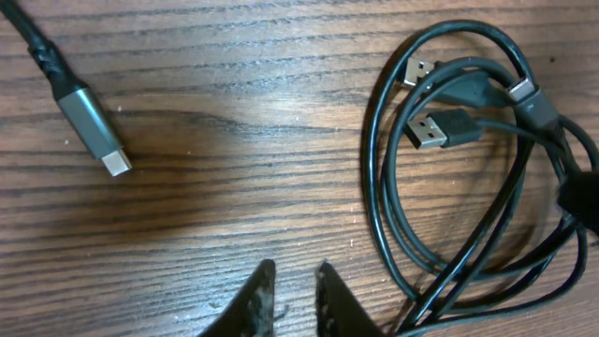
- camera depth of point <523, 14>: 0.145 metres
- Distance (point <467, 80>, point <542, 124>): 0.042 metres
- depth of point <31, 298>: 0.101 metres
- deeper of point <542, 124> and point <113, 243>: point <542, 124>
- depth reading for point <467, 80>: 0.130 metres
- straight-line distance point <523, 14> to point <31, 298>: 0.235 metres
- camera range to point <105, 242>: 0.105 metres
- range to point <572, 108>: 0.164 metres
